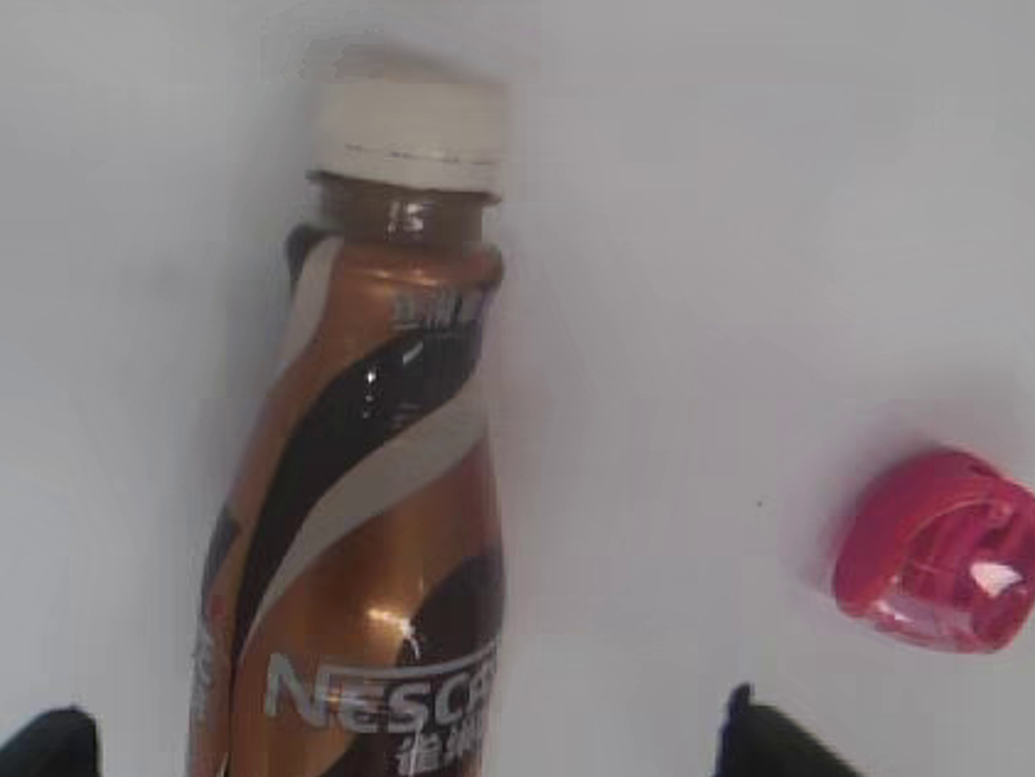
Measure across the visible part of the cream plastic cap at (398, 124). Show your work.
True size ≈ 2.9 cm
Edge pixels: (321, 116), (504, 135)
Apparent size = sqrt((504 - 321)^2 + (135 - 116)^2) = 184 px
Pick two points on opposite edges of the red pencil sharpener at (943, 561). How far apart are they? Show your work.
True size ≈ 3.9 cm
Edge pixels: (911, 641), (985, 463)
Apparent size = sqrt((985 - 911)^2 + (641 - 463)^2) = 193 px
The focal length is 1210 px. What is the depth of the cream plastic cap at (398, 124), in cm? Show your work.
Distance from the camera = focal length * true size / apparent size = 1210 * 2.9 / 184 = 19.1 cm
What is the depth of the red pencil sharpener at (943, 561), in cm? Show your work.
Distance from the camera = focal length * true size / apparent size = 1210 * 3.9 / 193 = 24.5 cm
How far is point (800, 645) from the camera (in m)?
0.270
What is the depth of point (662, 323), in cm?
24.1
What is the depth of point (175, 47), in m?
0.218
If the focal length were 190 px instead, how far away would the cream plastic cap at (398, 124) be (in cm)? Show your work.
Distance from the camera = focal length * true size / apparent size = 190 * 2.9 / 184 = 3.0 cm
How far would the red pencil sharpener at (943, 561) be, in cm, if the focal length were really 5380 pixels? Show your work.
Distance from the camera = focal length * true size / apparent size = 5380 * 3.9 / 193 = 108.7 cm
